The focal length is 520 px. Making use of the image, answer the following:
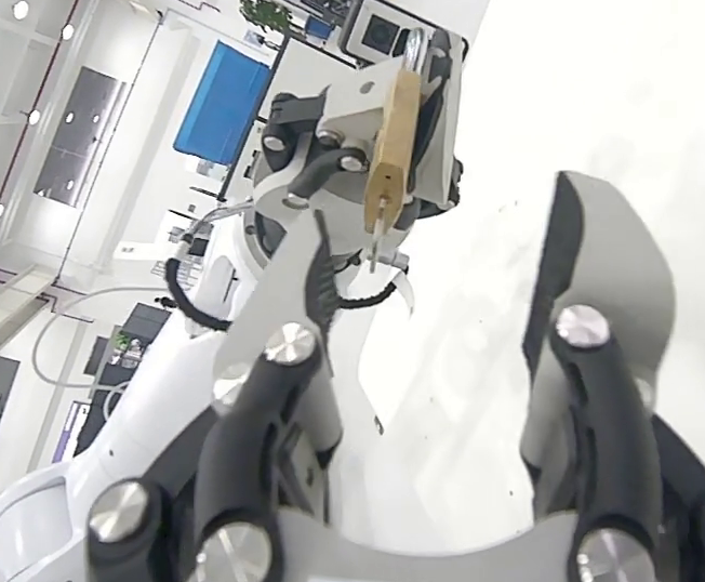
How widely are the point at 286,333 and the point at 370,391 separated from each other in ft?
1.755

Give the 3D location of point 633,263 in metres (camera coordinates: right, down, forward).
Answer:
(0.050, -0.004, 0.086)

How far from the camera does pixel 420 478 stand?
45.6 cm

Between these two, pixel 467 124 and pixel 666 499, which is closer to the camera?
pixel 666 499

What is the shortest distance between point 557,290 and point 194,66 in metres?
6.285

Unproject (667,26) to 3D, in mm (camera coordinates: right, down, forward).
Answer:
(202, -166, 286)

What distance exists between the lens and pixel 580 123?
351 millimetres

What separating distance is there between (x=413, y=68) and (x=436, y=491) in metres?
0.359

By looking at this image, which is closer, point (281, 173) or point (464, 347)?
point (281, 173)

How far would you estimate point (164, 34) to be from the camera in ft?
17.948

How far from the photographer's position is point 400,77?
14.9 centimetres

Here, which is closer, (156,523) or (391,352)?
(156,523)

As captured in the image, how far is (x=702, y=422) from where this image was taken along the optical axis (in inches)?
8.70

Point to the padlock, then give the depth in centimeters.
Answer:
[394, 146], 14.6 centimeters

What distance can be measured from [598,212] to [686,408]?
0.615 ft

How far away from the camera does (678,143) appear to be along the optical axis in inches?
10.32

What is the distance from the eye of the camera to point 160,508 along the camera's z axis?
3.02 inches

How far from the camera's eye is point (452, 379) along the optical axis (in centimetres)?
44.0
